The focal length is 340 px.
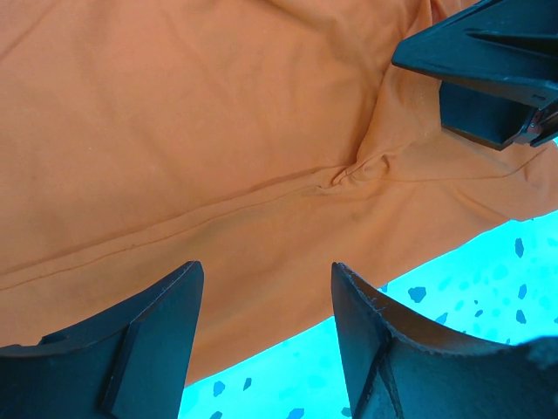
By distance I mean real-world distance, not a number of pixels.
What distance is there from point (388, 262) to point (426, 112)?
118mm

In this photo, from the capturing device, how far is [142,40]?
20.1 centimetres

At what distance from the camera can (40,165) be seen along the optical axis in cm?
18.8

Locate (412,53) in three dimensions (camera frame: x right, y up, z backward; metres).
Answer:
(0.067, 0.083, -0.176)

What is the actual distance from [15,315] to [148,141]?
123 millimetres

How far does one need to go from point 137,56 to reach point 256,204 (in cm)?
11.6

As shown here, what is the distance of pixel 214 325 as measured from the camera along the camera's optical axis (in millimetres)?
229

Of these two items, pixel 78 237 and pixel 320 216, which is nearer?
pixel 78 237

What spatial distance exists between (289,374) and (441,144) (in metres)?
0.218

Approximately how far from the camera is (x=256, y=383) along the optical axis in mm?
242

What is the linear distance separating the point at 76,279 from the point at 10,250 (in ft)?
0.120

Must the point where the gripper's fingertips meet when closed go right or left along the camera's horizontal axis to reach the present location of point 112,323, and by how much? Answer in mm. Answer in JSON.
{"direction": "left", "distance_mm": 33}

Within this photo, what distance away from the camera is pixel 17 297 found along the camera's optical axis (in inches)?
7.43

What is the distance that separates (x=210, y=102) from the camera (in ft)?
0.714

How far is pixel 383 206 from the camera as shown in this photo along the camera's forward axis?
0.884ft

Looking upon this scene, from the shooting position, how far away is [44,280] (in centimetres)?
19.3

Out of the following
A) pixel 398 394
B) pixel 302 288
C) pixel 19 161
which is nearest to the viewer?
pixel 398 394

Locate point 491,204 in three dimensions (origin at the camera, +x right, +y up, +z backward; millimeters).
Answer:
(191, 7, -311)

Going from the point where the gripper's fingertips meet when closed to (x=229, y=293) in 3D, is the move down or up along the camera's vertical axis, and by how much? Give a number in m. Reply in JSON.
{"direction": "down", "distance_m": 0.031}

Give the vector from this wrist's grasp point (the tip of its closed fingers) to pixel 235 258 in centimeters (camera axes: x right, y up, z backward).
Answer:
(-2.5, -0.7, -8.2)

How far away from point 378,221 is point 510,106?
0.391 feet

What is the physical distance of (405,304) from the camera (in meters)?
0.285

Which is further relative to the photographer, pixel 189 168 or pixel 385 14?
pixel 385 14

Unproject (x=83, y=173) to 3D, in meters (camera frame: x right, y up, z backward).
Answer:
(-0.117, 0.023, -0.195)

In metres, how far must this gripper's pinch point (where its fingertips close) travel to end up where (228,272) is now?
0.087

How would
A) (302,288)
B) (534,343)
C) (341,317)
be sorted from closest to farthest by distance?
(534,343) < (341,317) < (302,288)

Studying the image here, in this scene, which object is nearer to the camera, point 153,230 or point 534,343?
point 534,343
